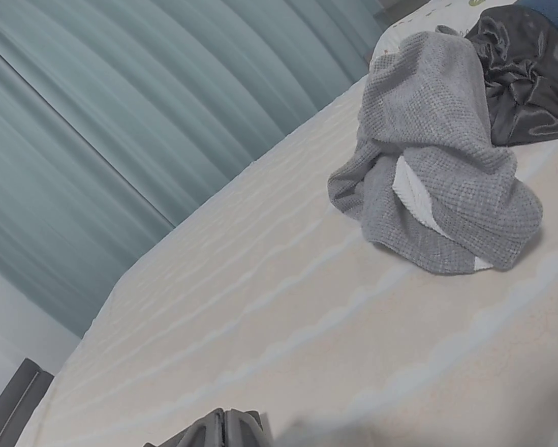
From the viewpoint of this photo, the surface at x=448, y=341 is 13.4 centimetres away.
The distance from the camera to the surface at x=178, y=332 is 33.8 centimetres.
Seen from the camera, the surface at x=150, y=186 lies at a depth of 135.1 centimetres.
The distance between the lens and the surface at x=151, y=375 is 28.4 centimetres.
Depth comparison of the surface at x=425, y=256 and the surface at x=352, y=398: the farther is the surface at x=425, y=256.
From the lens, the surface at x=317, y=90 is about 125.7 centimetres away.
